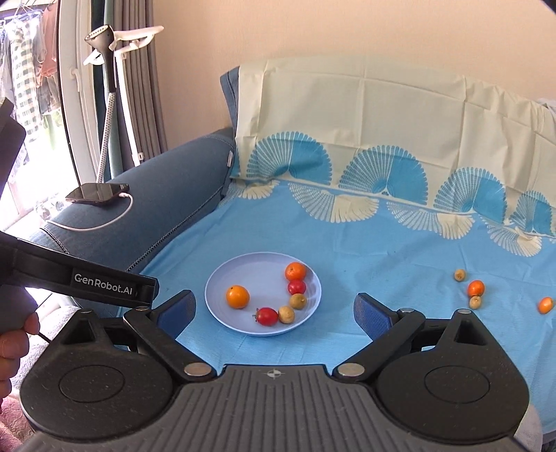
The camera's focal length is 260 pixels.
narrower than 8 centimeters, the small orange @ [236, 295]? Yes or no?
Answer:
yes
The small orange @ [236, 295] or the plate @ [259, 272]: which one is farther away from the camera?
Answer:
the plate
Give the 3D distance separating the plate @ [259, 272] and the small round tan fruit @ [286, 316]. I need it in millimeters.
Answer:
approx. 123 millimeters
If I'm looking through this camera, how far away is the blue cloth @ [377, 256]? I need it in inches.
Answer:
approx. 19.9 inches
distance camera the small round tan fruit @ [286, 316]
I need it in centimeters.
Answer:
approx. 37.3 centimeters
